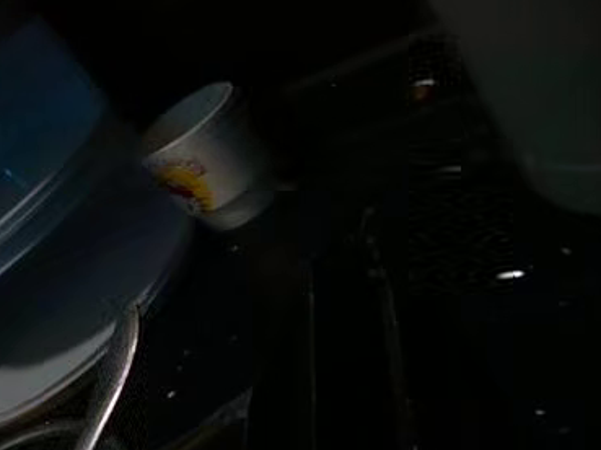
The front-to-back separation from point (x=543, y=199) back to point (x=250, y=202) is 15 centimetres.
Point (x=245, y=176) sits 46 centimetres from the camera.
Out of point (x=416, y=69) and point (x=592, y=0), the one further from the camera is point (x=416, y=69).
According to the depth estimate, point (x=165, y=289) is 46 centimetres from the camera.
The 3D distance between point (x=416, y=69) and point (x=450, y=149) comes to 7 centimetres.
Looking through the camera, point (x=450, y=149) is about 40 centimetres away.
